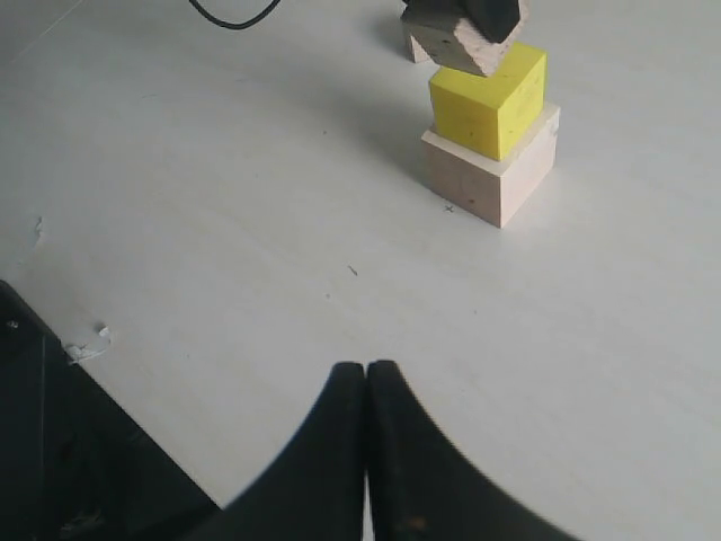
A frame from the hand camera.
Of the surface at <300, 237> and the surface at <76, 193>, the one nearer the lens is the surface at <300, 237>.
Comparing the surface at <503, 265> with the surface at <330, 102>, the nearer to the camera is the surface at <503, 265>.
Looking through the camera, the surface at <684, 408> is about 39.5 centimetres away.
